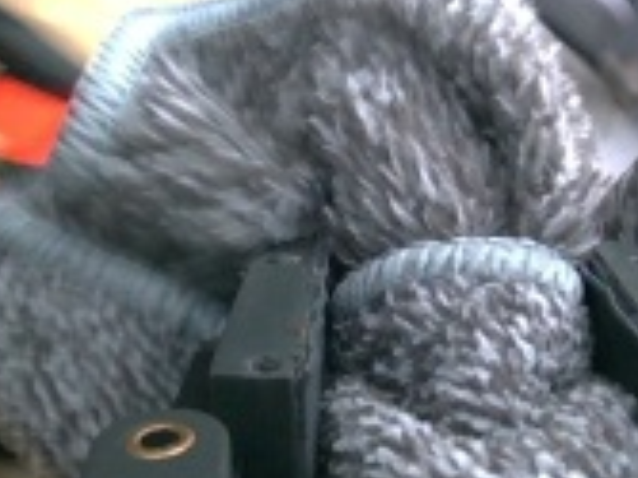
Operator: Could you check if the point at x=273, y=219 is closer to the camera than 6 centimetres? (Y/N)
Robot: N
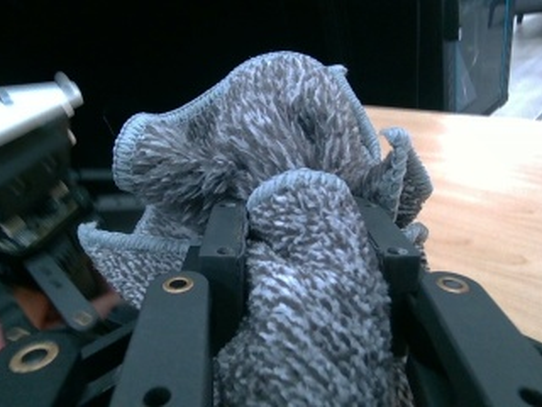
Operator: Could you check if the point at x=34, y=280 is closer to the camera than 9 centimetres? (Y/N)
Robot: N
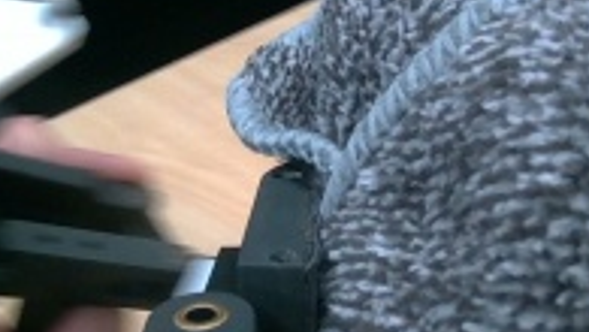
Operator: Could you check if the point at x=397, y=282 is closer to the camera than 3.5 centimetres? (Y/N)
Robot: N
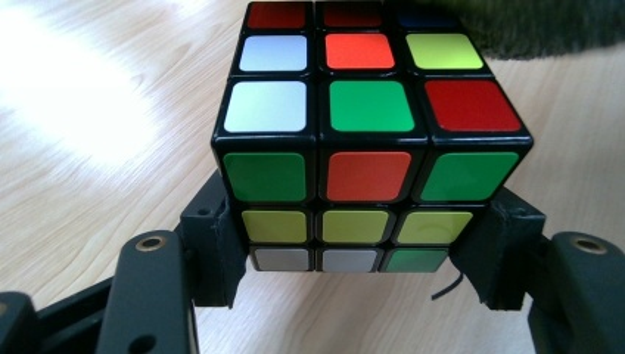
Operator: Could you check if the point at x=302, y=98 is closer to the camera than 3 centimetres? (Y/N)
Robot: N
